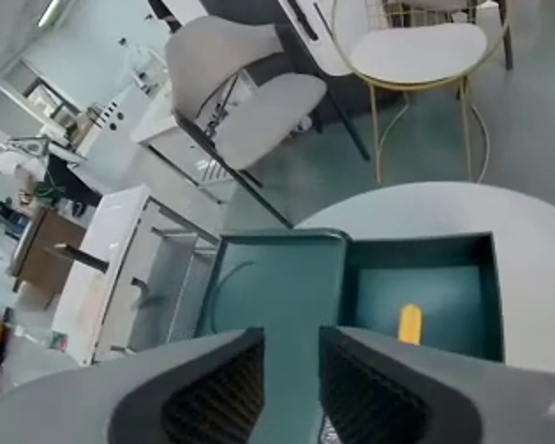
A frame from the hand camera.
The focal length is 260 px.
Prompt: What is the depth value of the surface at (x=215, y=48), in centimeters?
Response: Around 90 cm.

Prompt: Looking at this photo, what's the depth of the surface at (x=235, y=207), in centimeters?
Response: 150 cm or so.

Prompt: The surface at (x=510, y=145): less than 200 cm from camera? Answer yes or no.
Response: yes

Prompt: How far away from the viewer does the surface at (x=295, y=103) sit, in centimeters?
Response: Its depth is about 84 cm.

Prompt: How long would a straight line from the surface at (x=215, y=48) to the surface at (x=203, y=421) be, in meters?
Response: Best guess: 1.12 m.

